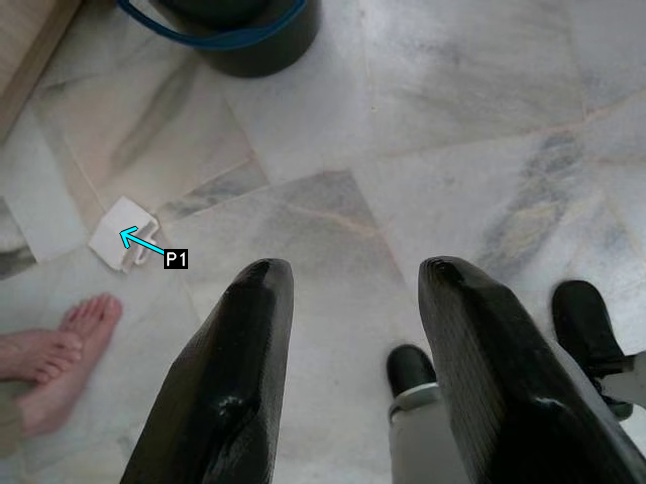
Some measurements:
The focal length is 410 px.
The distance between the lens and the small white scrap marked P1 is 68.0 cm.
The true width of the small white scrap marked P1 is 10.4 cm.
